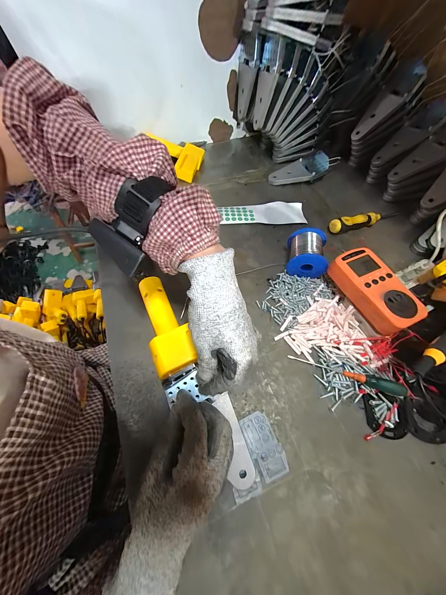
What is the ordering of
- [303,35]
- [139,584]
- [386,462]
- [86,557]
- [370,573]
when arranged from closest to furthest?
[139,584] < [370,573] < [386,462] < [86,557] < [303,35]

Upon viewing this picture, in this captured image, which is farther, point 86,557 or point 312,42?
point 312,42

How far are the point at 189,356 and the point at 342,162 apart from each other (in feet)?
2.054

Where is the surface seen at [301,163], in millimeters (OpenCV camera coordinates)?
(189, -321, 491)

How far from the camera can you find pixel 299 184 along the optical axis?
481mm

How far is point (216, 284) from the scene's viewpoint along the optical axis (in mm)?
192

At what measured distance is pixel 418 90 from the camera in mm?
409

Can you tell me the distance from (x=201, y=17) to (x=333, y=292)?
553 mm

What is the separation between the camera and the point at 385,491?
23.3cm

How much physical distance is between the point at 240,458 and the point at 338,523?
0.121 metres

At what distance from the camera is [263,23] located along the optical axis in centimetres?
34.7

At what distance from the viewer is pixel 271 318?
1.084ft

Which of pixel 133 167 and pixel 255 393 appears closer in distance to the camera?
pixel 133 167

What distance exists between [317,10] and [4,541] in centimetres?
76.1

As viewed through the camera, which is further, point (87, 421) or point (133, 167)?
point (87, 421)

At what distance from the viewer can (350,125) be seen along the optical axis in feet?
1.648

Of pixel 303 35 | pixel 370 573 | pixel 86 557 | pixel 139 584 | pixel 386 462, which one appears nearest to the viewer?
pixel 139 584

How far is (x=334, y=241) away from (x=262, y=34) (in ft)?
1.291

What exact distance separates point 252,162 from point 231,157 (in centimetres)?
6.0

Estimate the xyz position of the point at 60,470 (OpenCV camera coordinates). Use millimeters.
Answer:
(-159, 170, 200)

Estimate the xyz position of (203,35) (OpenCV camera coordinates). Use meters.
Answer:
(-0.037, -0.514, 0.402)

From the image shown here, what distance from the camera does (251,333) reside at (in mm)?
212

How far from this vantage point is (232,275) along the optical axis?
0.682 feet
